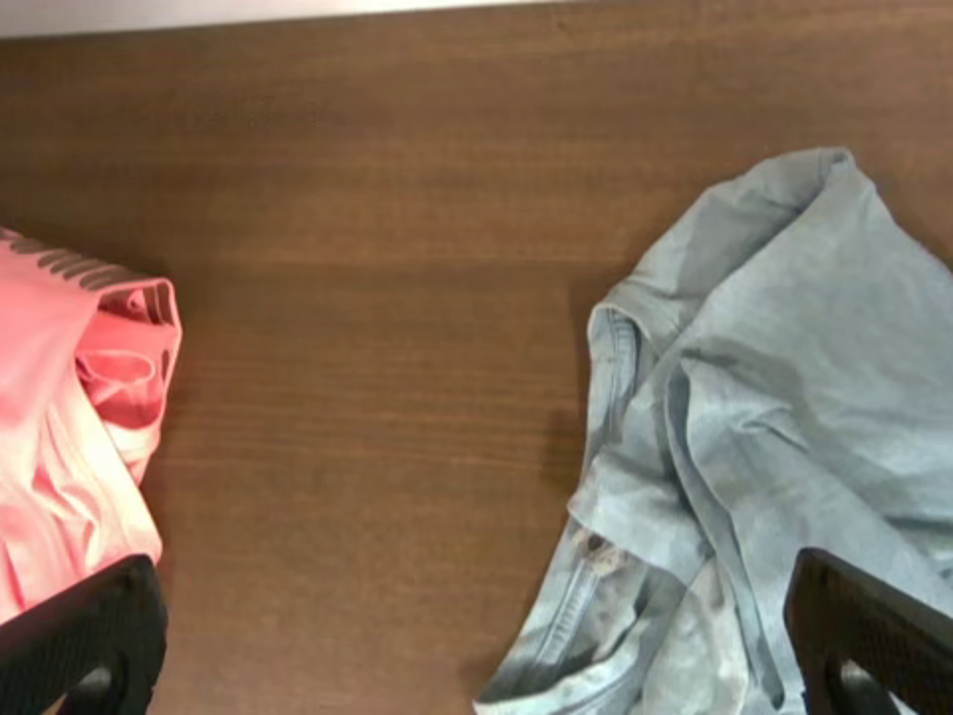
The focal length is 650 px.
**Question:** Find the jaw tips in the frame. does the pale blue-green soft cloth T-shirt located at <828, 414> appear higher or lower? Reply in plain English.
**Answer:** In the frame, the pale blue-green soft cloth T-shirt located at <828, 414> appears higher than the jaw tips.

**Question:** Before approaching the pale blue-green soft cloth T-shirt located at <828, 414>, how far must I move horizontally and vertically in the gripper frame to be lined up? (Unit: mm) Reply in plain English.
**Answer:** Aligning the claw with the pale blue-green soft cloth T-shirt located at <828, 414> in the gripper frame takes 152 mm right and 72 mm down.

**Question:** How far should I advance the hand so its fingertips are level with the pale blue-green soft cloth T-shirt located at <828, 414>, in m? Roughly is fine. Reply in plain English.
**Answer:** The axial distance from the jaws to the pale blue-green soft cloth T-shirt located at <828, 414> is 0.17 m.

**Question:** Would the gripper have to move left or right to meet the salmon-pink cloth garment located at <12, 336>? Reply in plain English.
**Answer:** To reach the salmon-pink cloth garment located at <12, 336>, the hand has to go left.

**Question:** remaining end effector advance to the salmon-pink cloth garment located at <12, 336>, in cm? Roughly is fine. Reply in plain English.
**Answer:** The axial distance from the jaws to the salmon-pink cloth garment located at <12, 336> is 19 cm.

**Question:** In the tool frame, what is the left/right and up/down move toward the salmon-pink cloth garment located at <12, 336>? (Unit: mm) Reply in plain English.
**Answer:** The in-plane displacement from the gripper axis to the salmon-pink cloth garment located at <12, 336> amounts to 208 mm left and 44 mm down.

